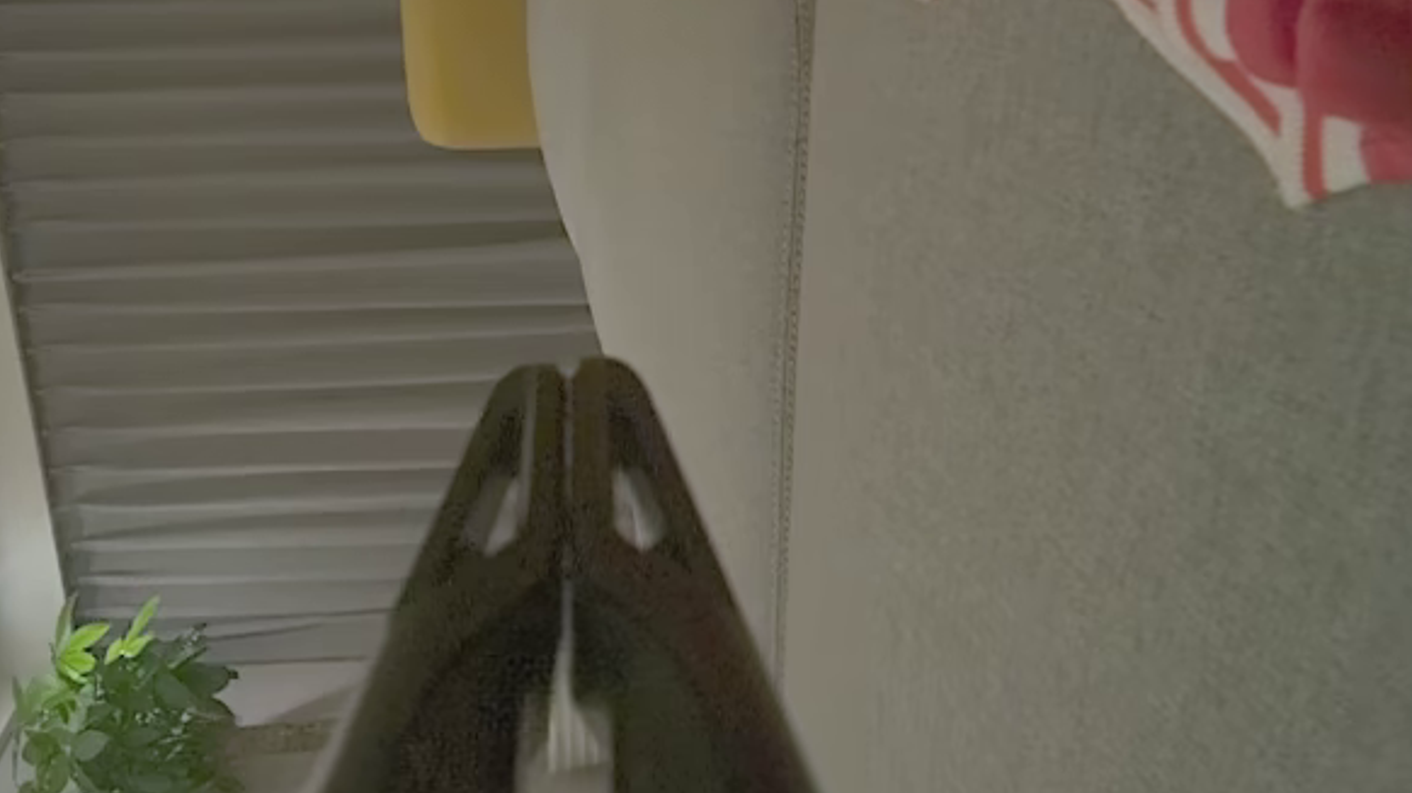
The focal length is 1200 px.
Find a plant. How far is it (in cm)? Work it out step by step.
Position in the image: (120, 714)
Endpoints: (17, 763), (225, 747)
Size in the image = sqrt((225 - 17)^2 + (763 - 747)^2) = 209 px
Physical size ≈ 60.8 cm
Distance = focal length * physical size / size in the image = 1200 * 60.8 / 209 = 349.1 cm
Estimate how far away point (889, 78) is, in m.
0.318
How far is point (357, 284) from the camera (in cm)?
405.5
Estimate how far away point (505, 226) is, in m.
4.015
